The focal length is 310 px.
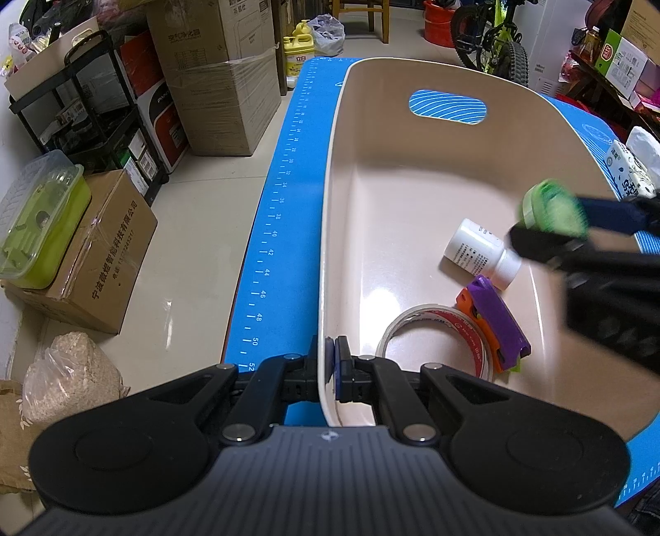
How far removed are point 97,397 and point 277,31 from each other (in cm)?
133.6

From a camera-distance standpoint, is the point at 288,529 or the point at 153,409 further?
the point at 153,409

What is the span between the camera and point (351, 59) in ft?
1.53

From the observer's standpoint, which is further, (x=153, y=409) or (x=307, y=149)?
(x=307, y=149)

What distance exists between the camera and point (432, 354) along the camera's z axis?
0.702 ft

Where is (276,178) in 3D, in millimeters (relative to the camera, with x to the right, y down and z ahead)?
(-56, -97, 311)

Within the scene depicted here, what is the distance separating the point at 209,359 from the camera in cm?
66.5

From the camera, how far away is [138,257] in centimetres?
77.3

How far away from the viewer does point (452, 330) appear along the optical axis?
0.22 metres

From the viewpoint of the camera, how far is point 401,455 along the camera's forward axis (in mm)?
52

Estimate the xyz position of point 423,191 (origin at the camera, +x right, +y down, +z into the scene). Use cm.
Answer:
(9.6, -8.1, 29.7)

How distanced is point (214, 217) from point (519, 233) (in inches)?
34.24

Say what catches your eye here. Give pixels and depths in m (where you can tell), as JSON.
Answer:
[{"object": "black shelf", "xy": [118, 141], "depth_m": 0.676}, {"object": "beige plastic bin", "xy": [330, 215]}, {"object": "green container", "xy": [41, 222]}, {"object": "blue mat", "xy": [285, 193], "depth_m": 0.299}, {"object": "white pill bottle", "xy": [478, 252], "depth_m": 0.224}, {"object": "bicycle", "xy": [494, 36], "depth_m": 0.701}]

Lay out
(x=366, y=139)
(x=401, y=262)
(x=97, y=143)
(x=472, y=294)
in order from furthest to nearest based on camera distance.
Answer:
(x=97, y=143) → (x=366, y=139) → (x=401, y=262) → (x=472, y=294)

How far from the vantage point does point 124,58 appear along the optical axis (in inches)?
22.37

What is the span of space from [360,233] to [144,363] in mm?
680

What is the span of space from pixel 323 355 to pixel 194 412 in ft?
0.16

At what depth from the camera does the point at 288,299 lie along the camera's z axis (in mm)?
242
